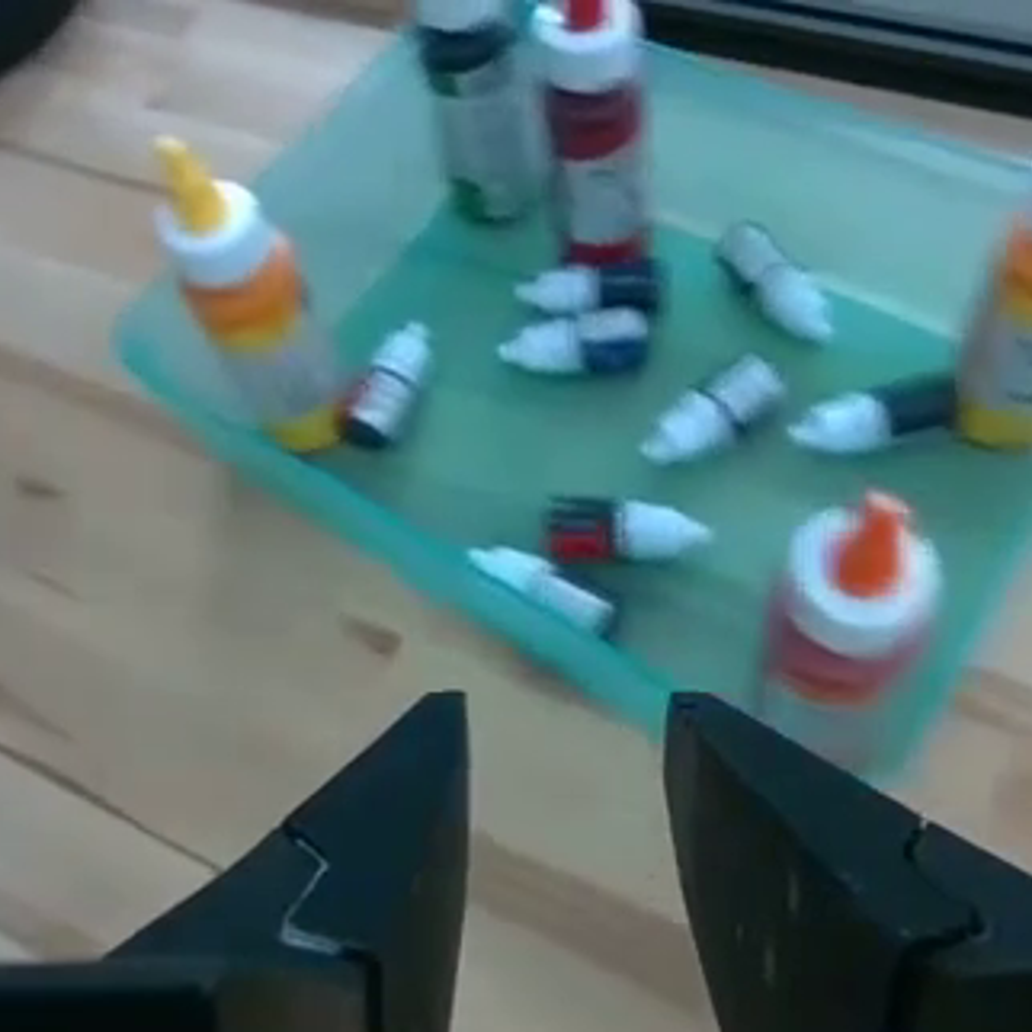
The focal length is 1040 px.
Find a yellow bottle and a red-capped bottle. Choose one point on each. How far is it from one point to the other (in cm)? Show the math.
Yellow bottle: pixel (232, 254), depth ≈ 28.1 cm
Red-capped bottle: pixel (591, 181), depth ≈ 33.0 cm
Gap across the image ≈ 10.9 cm
Depth gap = 33.0 - 28.1 = 4.9 cm
Total distance = √(gap across the image² + depth gap²) = √(10.9² + 4.9²) = 12.0 cm
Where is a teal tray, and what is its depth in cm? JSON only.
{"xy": [882, 203], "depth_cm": 37.3}
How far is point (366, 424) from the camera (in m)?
0.34
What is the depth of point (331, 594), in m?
0.34
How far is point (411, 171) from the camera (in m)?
0.39
